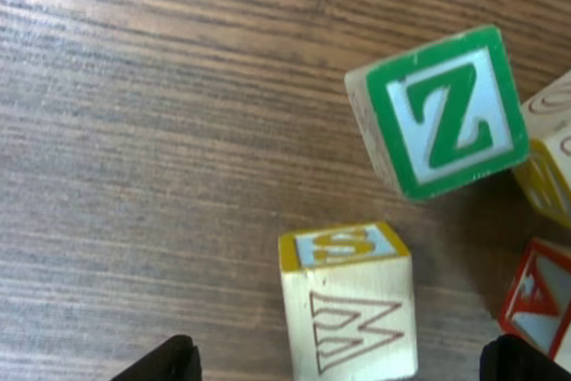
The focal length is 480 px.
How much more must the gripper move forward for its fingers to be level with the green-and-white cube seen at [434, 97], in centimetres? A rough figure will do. Around 3 centimetres.
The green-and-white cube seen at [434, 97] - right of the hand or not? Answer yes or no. Yes.
